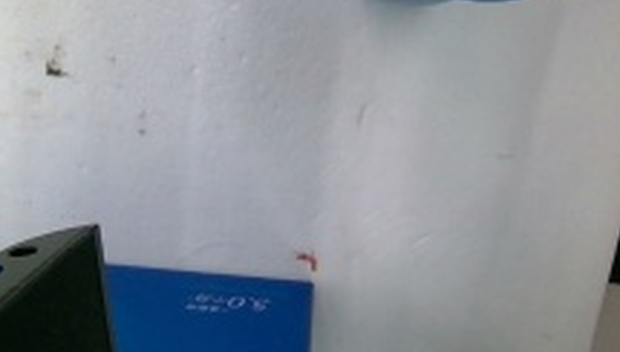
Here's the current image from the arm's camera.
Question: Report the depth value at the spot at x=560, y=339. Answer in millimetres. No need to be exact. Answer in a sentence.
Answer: Along the camera's viewing axis, the spot at x=560, y=339 is 297 mm out.

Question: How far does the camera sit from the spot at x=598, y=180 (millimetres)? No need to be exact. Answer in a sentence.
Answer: The spot at x=598, y=180 appears at a camera distance of 278 mm.

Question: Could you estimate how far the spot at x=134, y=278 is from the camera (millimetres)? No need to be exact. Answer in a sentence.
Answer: From where the picture was taken, the spot at x=134, y=278 is about 278 mm away.

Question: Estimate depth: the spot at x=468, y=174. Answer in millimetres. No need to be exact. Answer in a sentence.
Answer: From the viewpoint of this photo, the spot at x=468, y=174 is 279 mm away.

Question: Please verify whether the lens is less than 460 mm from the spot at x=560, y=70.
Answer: Yes

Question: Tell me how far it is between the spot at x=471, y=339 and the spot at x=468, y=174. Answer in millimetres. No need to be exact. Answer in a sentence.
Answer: Between the spot at x=471, y=339 and the spot at x=468, y=174, the distance is 84 mm.

